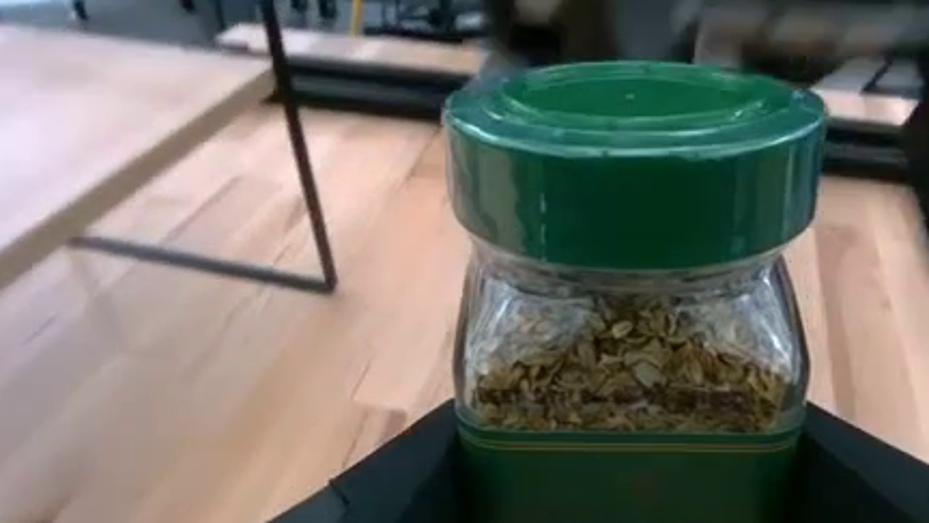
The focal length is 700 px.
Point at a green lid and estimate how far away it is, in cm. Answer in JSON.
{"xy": [637, 166], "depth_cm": 6.4}
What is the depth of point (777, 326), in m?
0.079
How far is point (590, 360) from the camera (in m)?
0.075
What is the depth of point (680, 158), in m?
0.064
